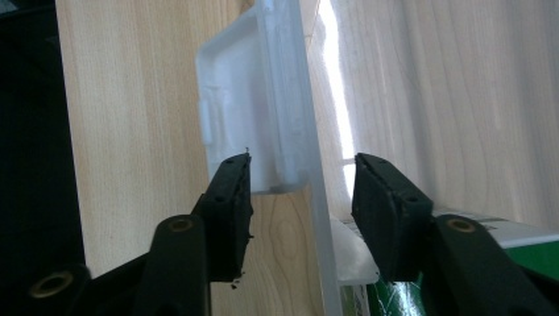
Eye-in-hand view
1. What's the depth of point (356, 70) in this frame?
0.186 m.
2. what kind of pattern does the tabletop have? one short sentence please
it has a light brown wood grain pattern.
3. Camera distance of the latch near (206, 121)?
0.126 m.
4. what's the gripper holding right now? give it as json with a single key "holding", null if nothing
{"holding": null}
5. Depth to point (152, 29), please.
0.189 m.
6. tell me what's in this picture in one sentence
two black gripper fingers reach over a light wood-look table with a whitish plastic bin, and there's something shiny and green at the bottom right.
